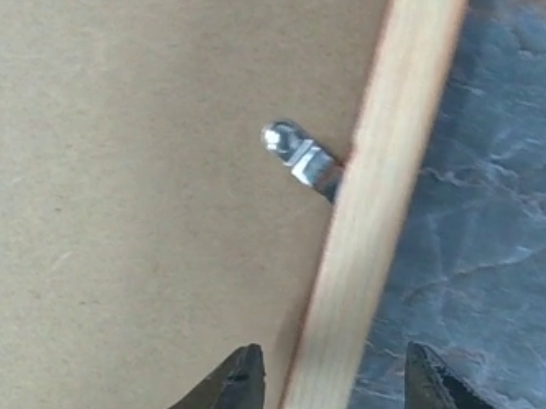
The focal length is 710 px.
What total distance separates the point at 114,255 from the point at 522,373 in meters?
0.103

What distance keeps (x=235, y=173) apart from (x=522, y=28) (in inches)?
2.76

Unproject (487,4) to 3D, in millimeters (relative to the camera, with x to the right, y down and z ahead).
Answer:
(47, -43, 155)

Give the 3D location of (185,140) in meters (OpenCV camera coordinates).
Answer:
(-0.018, -0.013, 0.156)

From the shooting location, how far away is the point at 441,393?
0.105 m

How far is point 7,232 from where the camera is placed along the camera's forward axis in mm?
162

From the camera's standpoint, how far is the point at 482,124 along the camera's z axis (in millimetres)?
160

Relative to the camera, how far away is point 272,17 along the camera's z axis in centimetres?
15.0

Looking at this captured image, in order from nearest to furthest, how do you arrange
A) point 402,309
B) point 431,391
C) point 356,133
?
point 431,391 < point 356,133 < point 402,309

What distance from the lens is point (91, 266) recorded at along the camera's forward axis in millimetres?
162

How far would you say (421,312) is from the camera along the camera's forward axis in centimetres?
16.9

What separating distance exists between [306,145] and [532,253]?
61mm

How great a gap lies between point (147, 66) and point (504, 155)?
3.18 inches

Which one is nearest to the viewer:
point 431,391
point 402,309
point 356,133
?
point 431,391

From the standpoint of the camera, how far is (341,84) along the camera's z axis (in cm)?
15.1

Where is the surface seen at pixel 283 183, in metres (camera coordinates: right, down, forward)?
(0.003, -0.004, 0.156)

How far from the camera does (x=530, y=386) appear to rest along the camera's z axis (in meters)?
0.171

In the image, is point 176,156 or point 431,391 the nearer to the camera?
point 431,391

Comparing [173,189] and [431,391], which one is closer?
[431,391]

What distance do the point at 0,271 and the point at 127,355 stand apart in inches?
1.32

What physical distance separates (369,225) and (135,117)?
0.054 m

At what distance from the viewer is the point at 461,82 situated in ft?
0.521

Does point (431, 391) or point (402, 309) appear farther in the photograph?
point (402, 309)
